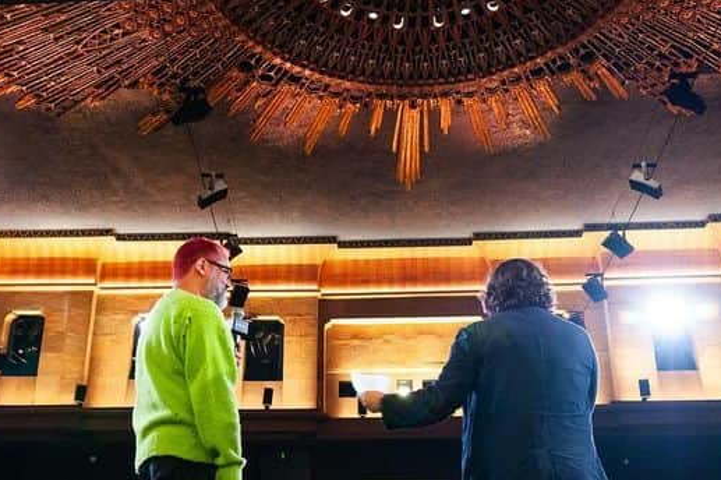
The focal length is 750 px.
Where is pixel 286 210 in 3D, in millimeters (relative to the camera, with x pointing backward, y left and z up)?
(-16134, 1571, 587)

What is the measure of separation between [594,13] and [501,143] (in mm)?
4334

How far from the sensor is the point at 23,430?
1576 centimetres

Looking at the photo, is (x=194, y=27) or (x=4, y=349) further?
(x=4, y=349)

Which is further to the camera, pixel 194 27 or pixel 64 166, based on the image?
pixel 64 166

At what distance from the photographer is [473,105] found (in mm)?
11607

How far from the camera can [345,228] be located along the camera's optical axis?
55.7 feet

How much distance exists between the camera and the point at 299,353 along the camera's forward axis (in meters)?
16.8

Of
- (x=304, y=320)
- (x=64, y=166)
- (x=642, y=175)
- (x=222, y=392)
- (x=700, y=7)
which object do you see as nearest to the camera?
(x=222, y=392)

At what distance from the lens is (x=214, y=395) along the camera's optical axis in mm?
2385

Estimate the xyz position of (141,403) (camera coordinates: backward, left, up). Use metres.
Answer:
(-2.55, 0.76, -0.57)

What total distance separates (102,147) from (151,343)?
12.1 metres

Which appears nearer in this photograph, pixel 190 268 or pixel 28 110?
pixel 190 268

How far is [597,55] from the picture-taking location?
1019 cm

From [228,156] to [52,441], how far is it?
766 cm

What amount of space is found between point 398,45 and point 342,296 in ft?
28.0

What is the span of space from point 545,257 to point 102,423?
10.5 metres

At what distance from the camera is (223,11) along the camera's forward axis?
9327 mm

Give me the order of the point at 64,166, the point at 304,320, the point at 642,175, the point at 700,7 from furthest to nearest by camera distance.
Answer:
the point at 304,320
the point at 64,166
the point at 642,175
the point at 700,7

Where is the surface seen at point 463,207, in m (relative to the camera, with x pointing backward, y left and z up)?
(-15.98, -2.15, 0.64)

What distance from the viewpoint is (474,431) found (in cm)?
231

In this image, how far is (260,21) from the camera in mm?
9413

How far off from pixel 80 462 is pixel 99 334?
2948 millimetres
